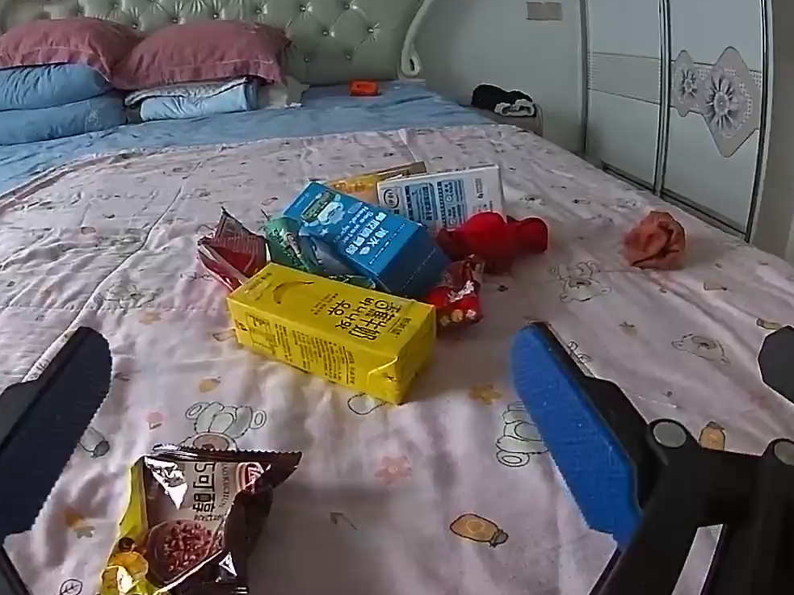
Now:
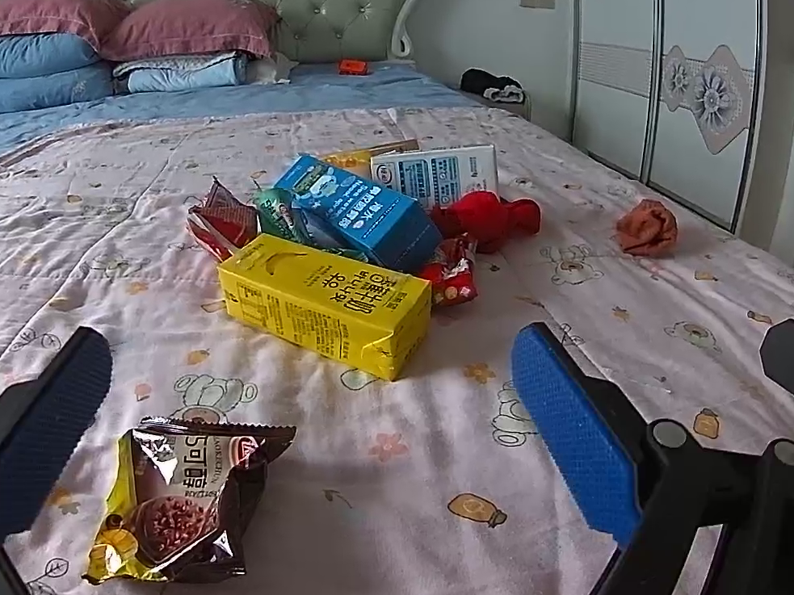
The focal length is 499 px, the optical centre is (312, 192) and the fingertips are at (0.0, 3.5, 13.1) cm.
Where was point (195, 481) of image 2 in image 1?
[204, 505]
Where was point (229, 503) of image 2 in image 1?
[235, 526]
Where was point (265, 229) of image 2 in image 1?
[273, 258]
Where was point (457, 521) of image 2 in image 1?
[459, 541]
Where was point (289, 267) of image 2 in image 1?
[296, 296]
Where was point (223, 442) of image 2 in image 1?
[230, 468]
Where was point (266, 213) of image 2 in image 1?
[275, 242]
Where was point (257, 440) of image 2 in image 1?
[263, 465]
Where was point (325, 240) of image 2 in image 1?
[334, 266]
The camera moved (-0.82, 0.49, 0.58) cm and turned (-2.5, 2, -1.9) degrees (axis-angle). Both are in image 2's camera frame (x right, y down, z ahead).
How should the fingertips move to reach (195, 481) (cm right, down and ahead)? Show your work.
Match in image 1: (204, 505)
Lens distortion: too large to triangulate
Depth by eye ≈ 17.5 cm
Right of the camera ≈ -4.7 cm
Down from the camera ≈ 11.8 cm
Offset = (right, down, depth) - fingertips = (-4.7, 11.8, 17.5) - (0.0, 3.5, 13.1) = (-4.7, 8.3, 4.4) cm
Would closing now pinch that exact spot? no
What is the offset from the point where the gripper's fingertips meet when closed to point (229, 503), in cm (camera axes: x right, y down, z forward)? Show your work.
Match in image 1: (235, 526)
Lens distortion: too large to triangulate
Depth by eye ≈ 14.8 cm
Right of the camera ≈ -2.9 cm
Down from the camera ≈ 10.9 cm
Offset = (right, down, depth) - fingertips = (-2.9, 10.9, 14.8) - (0.0, 3.5, 13.1) = (-2.9, 7.4, 1.7) cm
Would closing now pinch that exact spot? no
